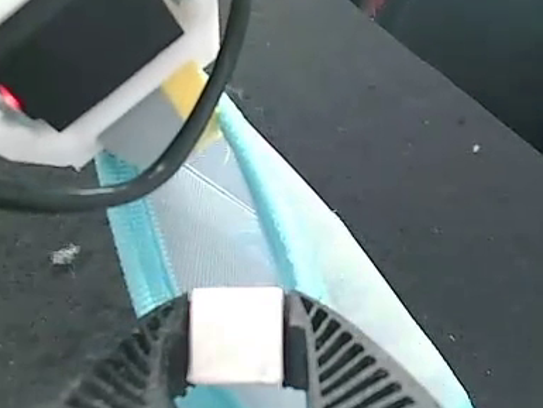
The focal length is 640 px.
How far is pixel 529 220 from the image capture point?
0.410 m

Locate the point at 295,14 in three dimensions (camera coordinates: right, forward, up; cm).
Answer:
(1.9, 50.8, 15.1)

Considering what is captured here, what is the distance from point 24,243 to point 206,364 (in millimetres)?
209

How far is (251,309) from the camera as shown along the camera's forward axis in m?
0.125

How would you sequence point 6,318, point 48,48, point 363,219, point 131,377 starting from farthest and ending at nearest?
1. point 363,219
2. point 6,318
3. point 48,48
4. point 131,377

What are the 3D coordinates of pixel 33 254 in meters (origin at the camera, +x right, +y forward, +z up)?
(-0.111, 0.300, -0.024)

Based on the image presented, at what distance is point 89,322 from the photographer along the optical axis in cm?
28.5

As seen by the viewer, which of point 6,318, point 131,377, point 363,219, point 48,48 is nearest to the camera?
point 131,377

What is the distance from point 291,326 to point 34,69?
75mm

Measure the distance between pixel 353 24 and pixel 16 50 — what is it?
1.392 ft

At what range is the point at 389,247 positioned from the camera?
1.189 feet

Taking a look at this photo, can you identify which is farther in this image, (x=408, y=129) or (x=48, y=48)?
(x=408, y=129)

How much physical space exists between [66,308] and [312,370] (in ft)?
0.671

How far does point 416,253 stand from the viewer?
0.364 metres

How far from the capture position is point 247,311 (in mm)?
125

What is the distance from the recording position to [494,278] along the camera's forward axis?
14.42 inches

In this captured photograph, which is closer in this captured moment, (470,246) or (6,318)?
(6,318)

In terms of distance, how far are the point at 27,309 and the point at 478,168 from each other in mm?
300

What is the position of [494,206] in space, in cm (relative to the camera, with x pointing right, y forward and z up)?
(14.4, 41.1, -0.2)

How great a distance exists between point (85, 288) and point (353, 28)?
0.323 m

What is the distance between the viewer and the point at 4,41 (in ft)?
0.424

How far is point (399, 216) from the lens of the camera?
1.252 ft

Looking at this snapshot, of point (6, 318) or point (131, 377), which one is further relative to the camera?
point (6, 318)
